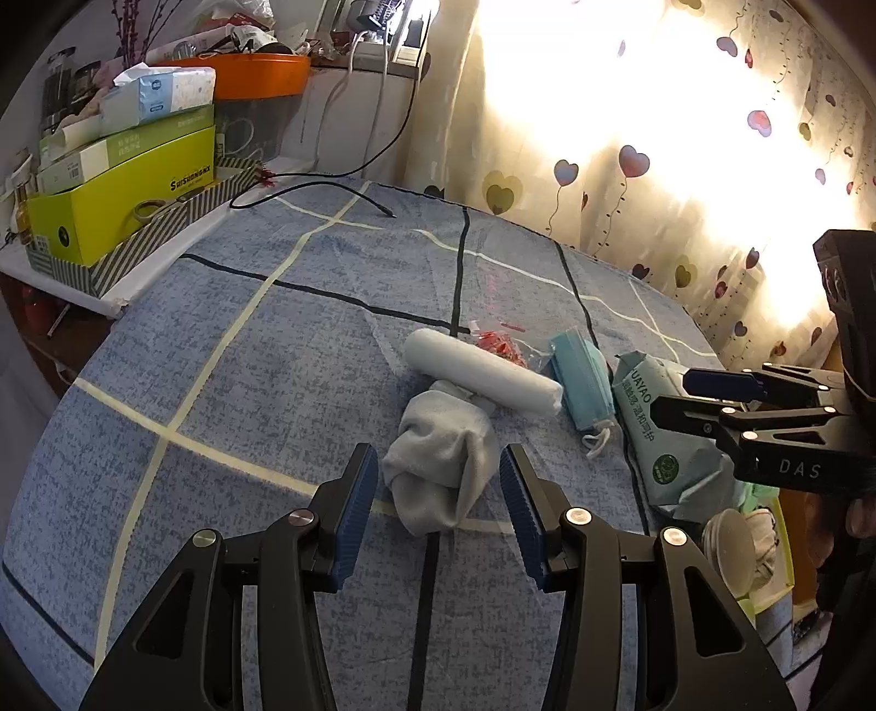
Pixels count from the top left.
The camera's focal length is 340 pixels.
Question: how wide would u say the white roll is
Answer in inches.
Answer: Width-wise, the white roll comes in at 1.0 in.

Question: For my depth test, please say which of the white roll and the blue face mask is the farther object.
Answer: Measured from the camera, the farther of the white roll and the blue face mask is the blue face mask.

